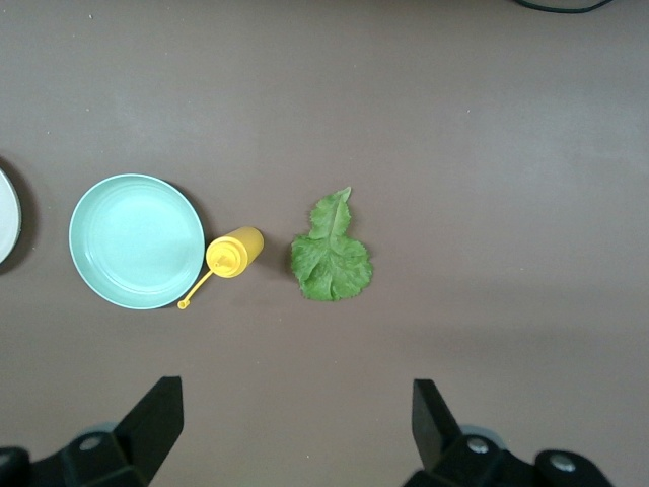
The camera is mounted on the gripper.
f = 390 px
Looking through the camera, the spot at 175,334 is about 0.612 metres away.
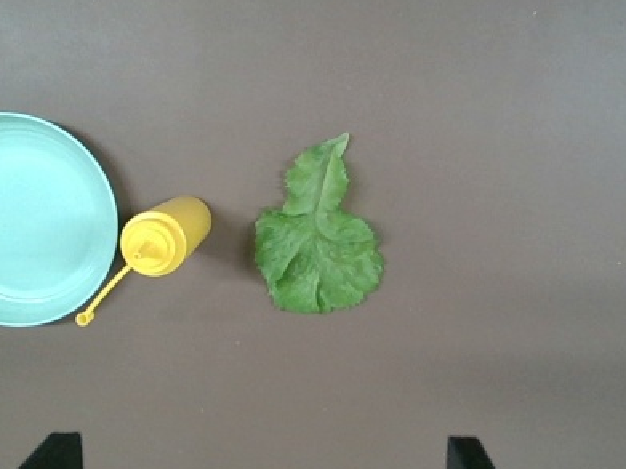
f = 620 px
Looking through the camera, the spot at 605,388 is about 0.606 metres away.
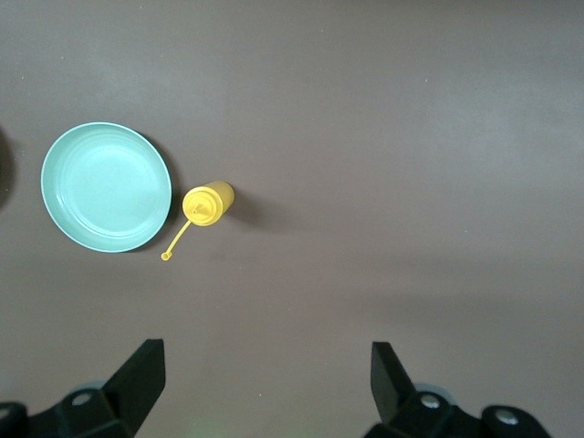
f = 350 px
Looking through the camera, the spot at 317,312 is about 0.595 metres away.
